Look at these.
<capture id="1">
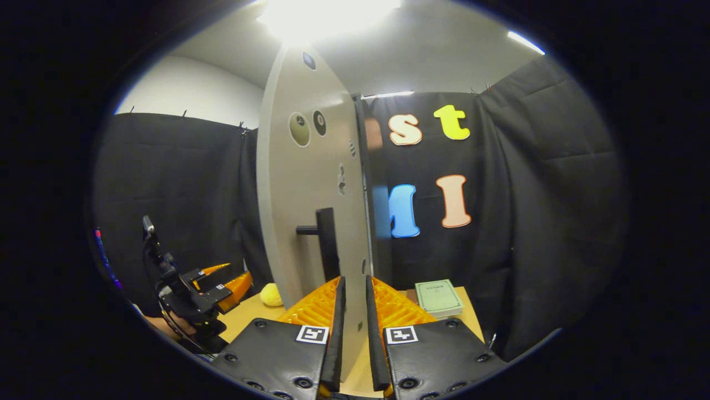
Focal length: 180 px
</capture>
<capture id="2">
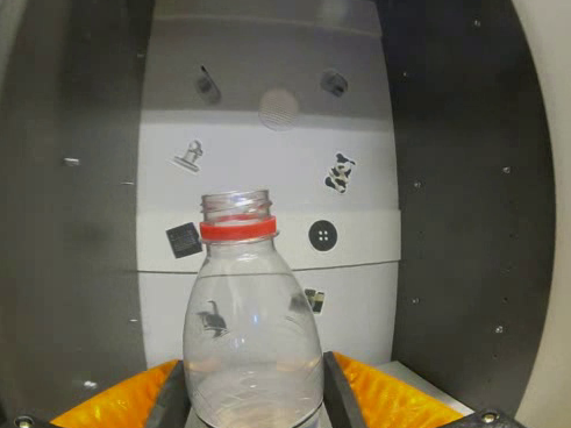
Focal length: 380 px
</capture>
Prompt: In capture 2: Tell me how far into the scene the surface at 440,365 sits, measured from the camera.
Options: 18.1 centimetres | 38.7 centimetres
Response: 38.7 centimetres

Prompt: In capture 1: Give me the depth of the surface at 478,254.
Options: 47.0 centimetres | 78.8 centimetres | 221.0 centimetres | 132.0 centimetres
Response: 78.8 centimetres

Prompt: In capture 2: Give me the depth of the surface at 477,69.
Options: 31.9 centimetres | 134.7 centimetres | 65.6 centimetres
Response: 31.9 centimetres

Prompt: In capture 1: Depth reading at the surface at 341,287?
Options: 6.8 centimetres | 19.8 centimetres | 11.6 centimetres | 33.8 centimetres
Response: 11.6 centimetres

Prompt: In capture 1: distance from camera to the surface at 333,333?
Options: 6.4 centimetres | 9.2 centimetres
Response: 6.4 centimetres

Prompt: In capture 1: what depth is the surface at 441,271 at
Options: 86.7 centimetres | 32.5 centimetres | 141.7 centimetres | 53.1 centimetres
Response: 86.7 centimetres

